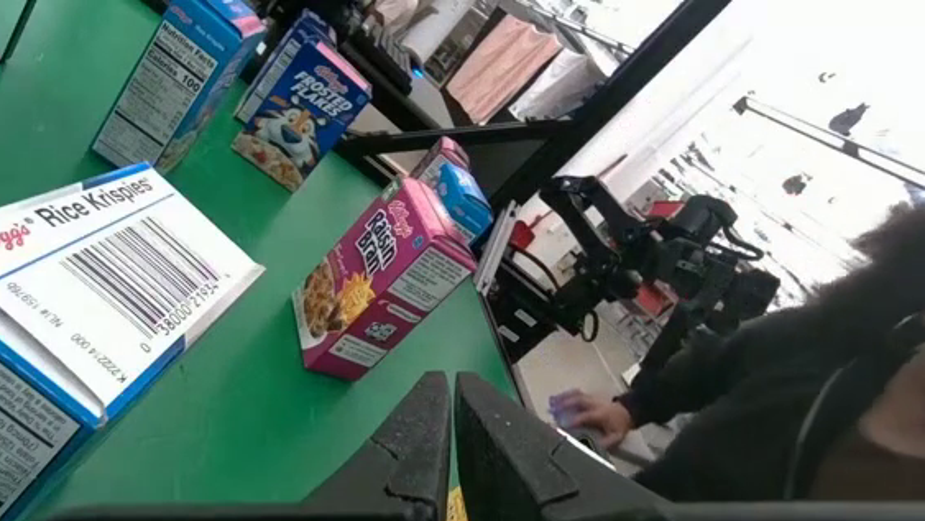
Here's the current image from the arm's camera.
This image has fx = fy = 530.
farther object (the blue box at (459, 191) | the pink Raisin Bran box at (396, 263))	the blue box
approx. length of the pink Raisin Bran box at (396, 263)	13.0 cm
estimated 3D distance, the blue box at (459, 191) to the pink Raisin Bran box at (396, 263)	16.6 cm
